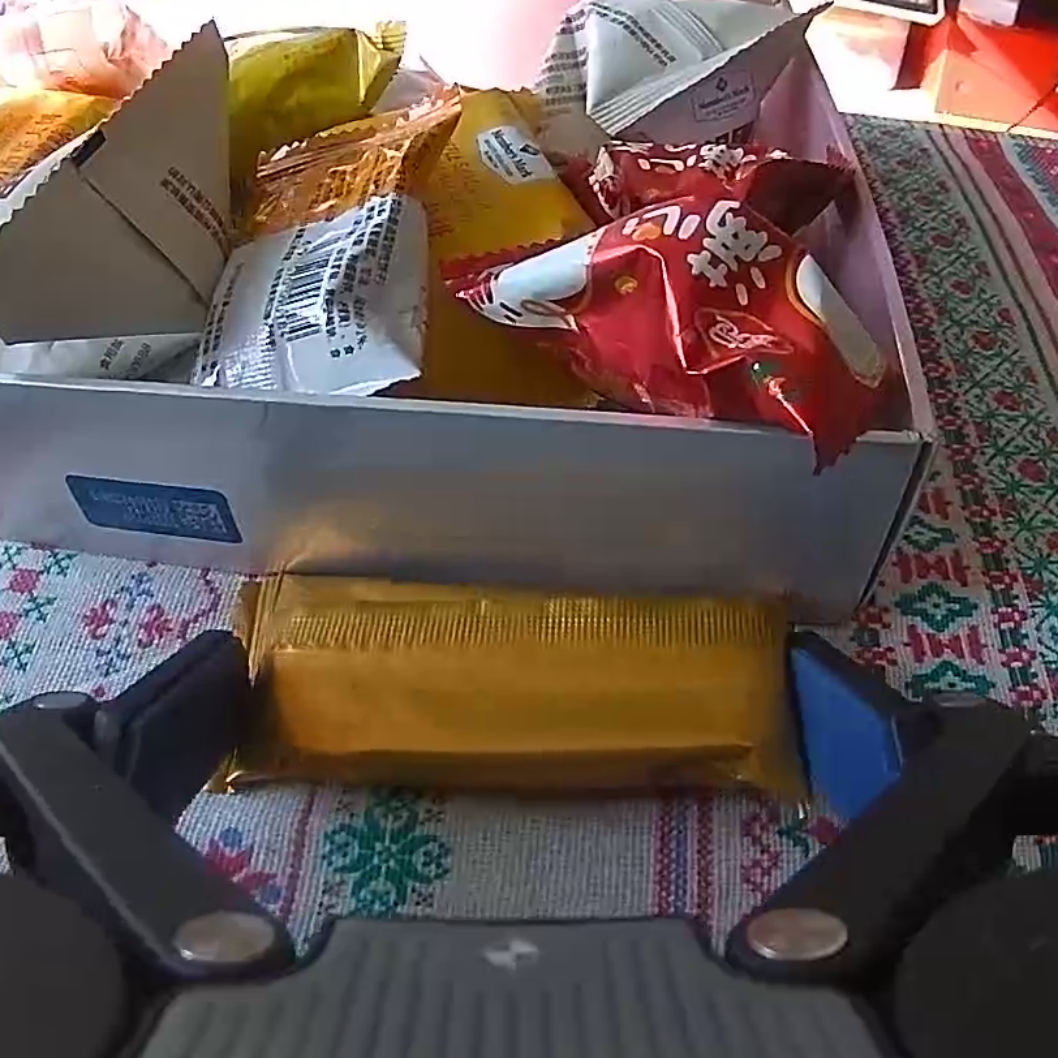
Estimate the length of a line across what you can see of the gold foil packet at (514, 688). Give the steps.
Physical size ≈ 3.1 cm
Endpoints: (511, 791), (517, 590)
Apparent size = √((517 - 511)² + (791 - 590)²) = 201 px
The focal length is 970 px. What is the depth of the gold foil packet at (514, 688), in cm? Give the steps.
Distance = focal length · physical size / apparent size = 970 · 3.1 / 201 = 15.0 cm
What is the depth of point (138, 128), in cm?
16.3
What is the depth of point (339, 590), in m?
0.155
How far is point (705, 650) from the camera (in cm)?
14.2
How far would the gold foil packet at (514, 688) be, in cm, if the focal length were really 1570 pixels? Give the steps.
Distance = focal length · physical size / apparent size = 1570 · 3.1 / 201 = 24.2 cm
